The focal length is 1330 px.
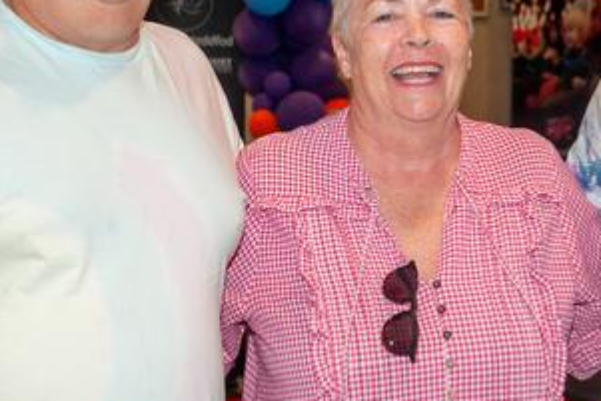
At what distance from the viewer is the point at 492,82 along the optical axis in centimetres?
841

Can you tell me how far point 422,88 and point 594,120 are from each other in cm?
39

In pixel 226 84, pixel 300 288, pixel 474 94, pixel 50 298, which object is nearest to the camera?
pixel 50 298

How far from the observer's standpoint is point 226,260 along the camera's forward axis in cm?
197

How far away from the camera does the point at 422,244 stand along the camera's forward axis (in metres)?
2.09

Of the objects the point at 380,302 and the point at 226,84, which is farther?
the point at 226,84

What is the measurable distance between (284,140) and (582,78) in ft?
22.1

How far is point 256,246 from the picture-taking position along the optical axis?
2091 millimetres

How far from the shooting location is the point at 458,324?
2000 millimetres

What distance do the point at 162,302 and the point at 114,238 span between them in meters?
0.11

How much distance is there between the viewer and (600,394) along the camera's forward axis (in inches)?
236

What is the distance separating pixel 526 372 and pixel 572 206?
0.30 metres

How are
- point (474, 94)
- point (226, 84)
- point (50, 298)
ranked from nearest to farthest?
1. point (50, 298)
2. point (226, 84)
3. point (474, 94)

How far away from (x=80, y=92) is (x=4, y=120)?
0.41ft

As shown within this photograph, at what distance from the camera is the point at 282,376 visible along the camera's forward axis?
203 cm

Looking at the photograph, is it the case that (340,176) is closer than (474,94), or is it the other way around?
(340,176)

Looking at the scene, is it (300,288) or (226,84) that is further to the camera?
(226,84)

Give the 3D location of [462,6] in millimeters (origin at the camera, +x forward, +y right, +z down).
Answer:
(2086, 256, -307)

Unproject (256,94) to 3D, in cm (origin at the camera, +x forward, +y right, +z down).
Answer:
(533, -17, -42)

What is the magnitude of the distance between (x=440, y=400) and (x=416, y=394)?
0.04 meters

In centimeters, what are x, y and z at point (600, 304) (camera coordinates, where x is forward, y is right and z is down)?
(222, 50, 18)

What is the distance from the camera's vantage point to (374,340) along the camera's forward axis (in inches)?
78.2

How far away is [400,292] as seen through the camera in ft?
6.61
